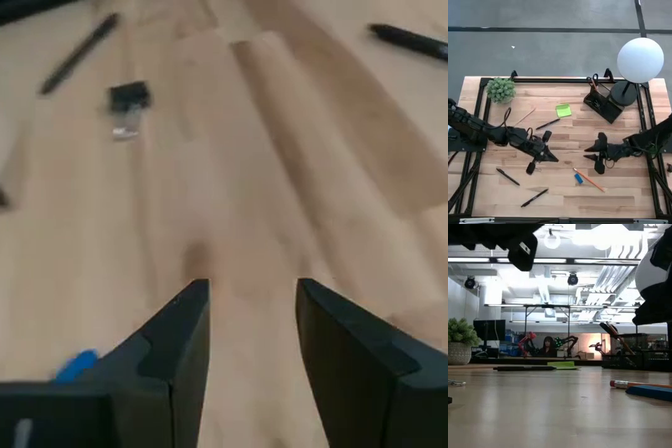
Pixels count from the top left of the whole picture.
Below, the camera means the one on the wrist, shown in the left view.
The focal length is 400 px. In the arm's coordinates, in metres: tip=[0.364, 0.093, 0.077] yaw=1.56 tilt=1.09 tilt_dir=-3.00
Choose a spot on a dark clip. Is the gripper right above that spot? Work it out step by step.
Dark clip: at (126, 101)
Going straight down, the gripper lands at: (300, 390)
Gap right in the picture ≈ -0.108 m
Gap up in the picture ≈ 0.229 m
Picture right, in the arm's axes = (cos(yaw), sin(yaw)) = (cos(1.56), sin(1.56)) = (0.011, 1.000)
Picture up, in the arm's axes = (-sin(yaw), cos(yaw)) = (-1.000, 0.011)
Move = gap right × picture right + gap up × picture up = -0.108 × (0.011, 1.000) + 0.229 × (-1.000, 0.011) = (-0.230, -0.105) m
Target = tip + move = (0.364, 0.093) + (-0.230, -0.105) = (0.134, -0.012) m
Distance to move = √((-0.230)² + (-0.105)²) = 0.253 m
Lined up (within 0.02 m)? 0.253 ≥ 0.02, so no
